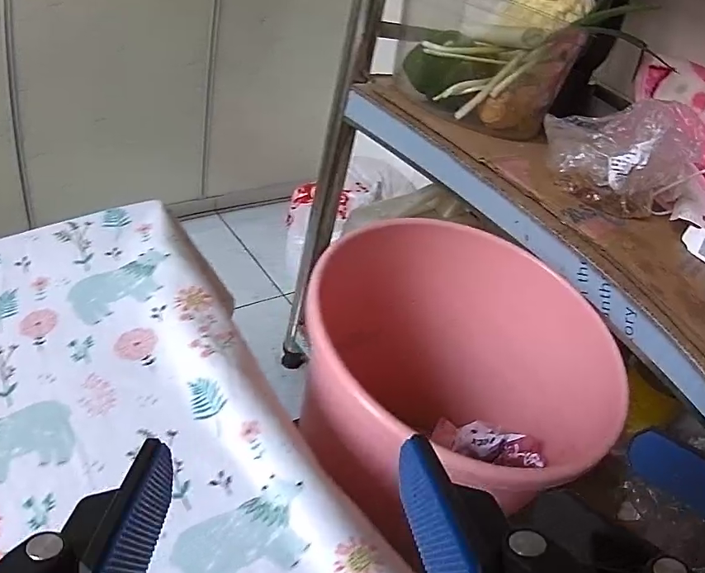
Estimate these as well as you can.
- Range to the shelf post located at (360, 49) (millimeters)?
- 555 mm
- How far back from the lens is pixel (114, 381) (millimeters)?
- 231 mm
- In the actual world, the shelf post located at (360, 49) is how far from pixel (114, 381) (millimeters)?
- 479 mm
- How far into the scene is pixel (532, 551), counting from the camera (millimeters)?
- 74 mm
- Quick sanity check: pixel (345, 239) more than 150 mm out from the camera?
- Yes
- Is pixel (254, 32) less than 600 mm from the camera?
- No
